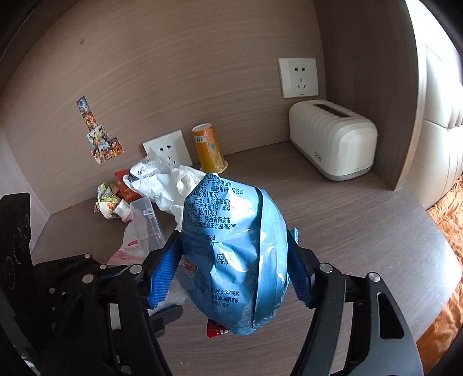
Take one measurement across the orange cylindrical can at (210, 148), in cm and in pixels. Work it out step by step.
Real size ≈ 4.0 cm
Endpoints: (198, 153), (218, 145)
Size in pixels = √((218 − 198)² + (153 − 145)²) = 22 px
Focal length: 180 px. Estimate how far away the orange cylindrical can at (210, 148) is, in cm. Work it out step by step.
Distance = focal length × real size / size in pixels = 180 × 4.0 / 22 = 32.7 cm
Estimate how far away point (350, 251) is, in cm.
16.3
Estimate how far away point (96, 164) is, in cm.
33.4
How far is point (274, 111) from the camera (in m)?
0.335
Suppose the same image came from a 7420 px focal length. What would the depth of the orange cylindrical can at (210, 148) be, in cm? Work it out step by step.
Distance = focal length × real size / size in pixels = 7420 × 4.0 / 22 = 1349.1 cm
